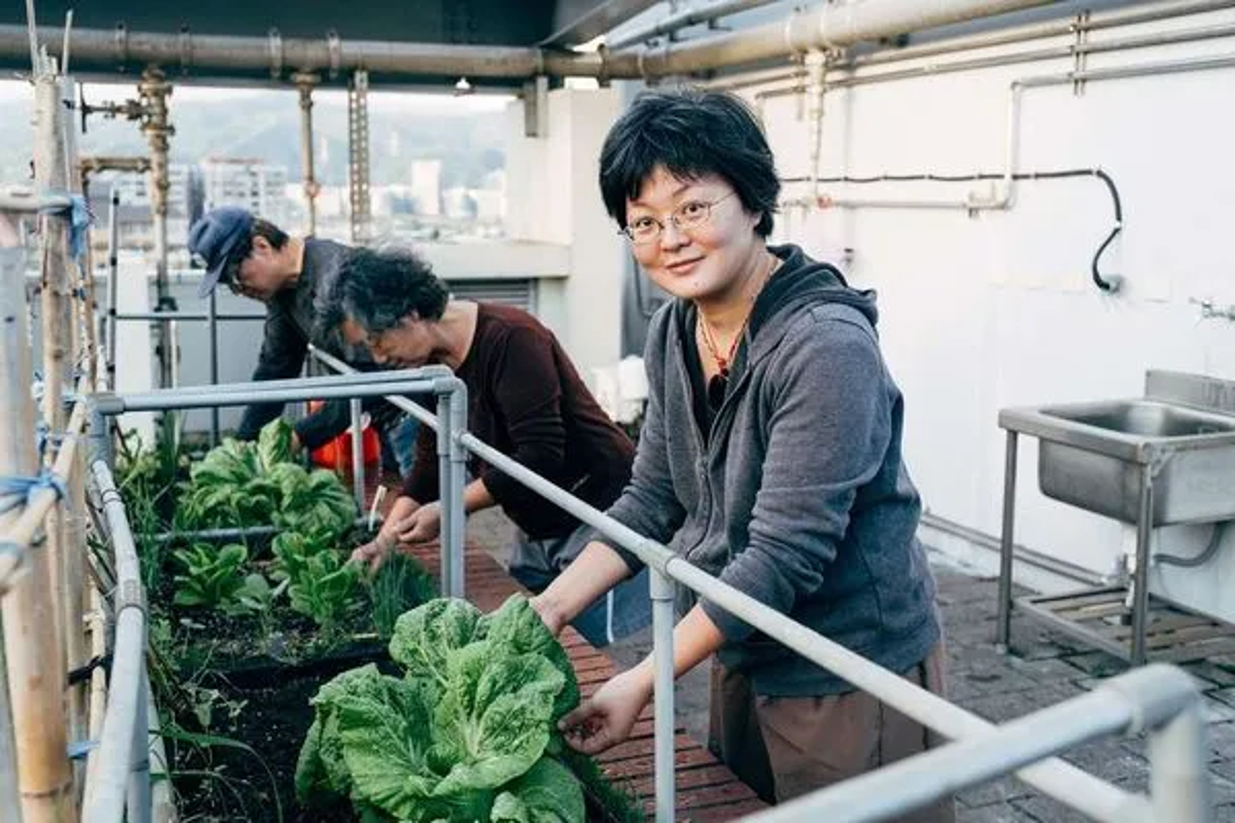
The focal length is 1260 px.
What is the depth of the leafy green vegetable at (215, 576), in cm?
359.8
